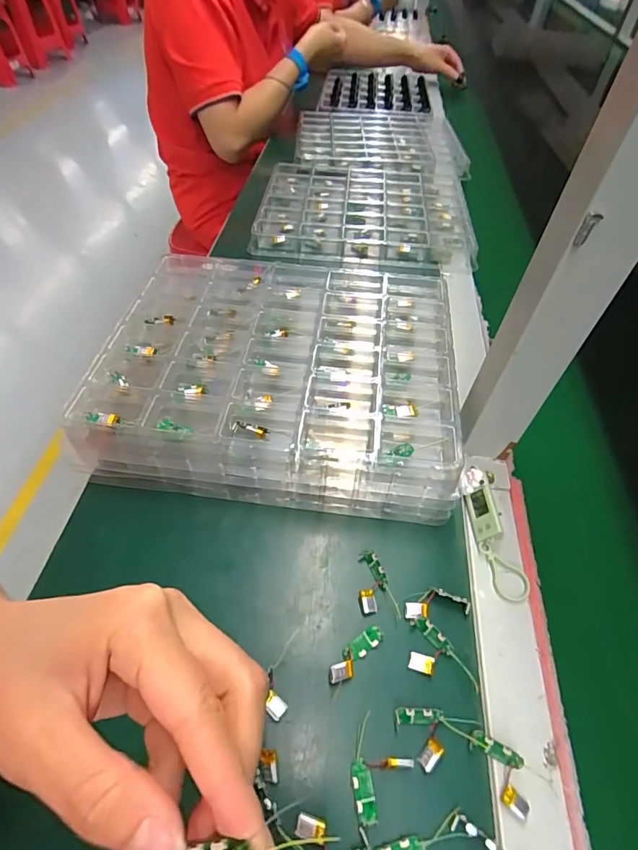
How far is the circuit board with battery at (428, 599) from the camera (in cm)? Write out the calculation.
Opposite edges: (404, 606), (469, 601)
Real span ≈ 4.5 cm
Span in pixels = √((469 − 404)² + (606 − 601)²) = 65 px
Focal length ≈ 450 px
Distance from the camera = focal length × real span ÷ span in pixels = 450 × 4.5 ÷ 65 = 31.2 cm
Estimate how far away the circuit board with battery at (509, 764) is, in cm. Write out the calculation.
Opposite edges: (475, 730), (527, 818)
Real span ≈ 5.8 cm
Span in pixels = √((527 − 475)² + (818 − 730)²) = 102 px
Distance from the camera = focal length × real span ÷ span in pixels = 450 × 5.8 ÷ 102 = 25.6 cm
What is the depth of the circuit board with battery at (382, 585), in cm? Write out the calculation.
Opposite edges: (363, 552), (401, 616)
Real span ≈ 5.2 cm
Span in pixels = √((401 − 363)² + (616 − 552)²) = 74 px
Distance from the camera = focal length × real span ÷ span in pixels = 450 × 5.2 ÷ 74 = 31.6 cm
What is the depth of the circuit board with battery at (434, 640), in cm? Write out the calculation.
Opposite edges: (417, 619), (449, 657)
Real span ≈ 3.2 cm
Span in pixels = √((449 − 417)² + (657 − 619)²) = 50 px
Distance from the camera = focal length × real span ÷ span in pixels = 450 × 3.2 ÷ 50 = 28.8 cm
